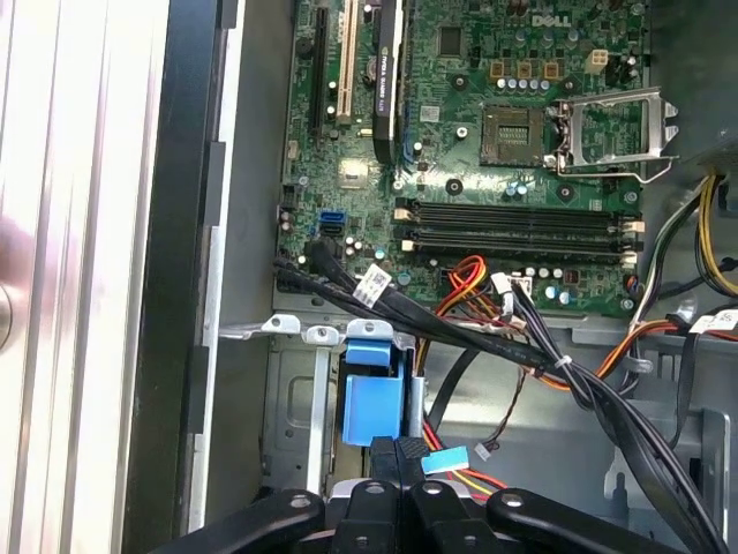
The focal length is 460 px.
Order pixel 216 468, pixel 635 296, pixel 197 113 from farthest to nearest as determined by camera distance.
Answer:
pixel 635 296 > pixel 216 468 > pixel 197 113

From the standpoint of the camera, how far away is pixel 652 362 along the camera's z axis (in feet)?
0.882

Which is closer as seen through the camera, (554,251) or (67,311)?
(554,251)

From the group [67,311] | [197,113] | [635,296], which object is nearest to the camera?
[197,113]

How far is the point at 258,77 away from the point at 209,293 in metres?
0.148

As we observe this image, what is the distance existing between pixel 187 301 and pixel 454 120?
23.3cm

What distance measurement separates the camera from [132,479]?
160 millimetres

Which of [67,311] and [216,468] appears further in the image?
[67,311]

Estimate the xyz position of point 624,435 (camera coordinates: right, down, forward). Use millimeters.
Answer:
(123, 73, 216)

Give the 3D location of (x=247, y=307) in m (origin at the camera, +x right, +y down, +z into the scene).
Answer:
(-0.062, 0.013, 0.240)

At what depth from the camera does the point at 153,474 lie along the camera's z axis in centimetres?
16.0

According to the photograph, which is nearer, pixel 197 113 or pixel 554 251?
pixel 197 113

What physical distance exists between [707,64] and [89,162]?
0.421 metres

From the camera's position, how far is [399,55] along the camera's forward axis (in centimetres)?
25.4

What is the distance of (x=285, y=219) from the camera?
313 mm

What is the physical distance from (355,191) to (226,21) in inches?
6.27

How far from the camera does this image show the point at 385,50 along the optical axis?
9.99 inches

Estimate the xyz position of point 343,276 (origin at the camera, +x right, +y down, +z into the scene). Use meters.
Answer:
(-0.013, -0.003, 0.253)

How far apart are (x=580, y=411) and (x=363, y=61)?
289mm

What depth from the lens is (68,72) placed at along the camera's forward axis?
35.8cm

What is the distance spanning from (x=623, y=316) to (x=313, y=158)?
240 millimetres

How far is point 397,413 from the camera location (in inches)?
6.80

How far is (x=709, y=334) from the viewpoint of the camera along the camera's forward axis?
227mm
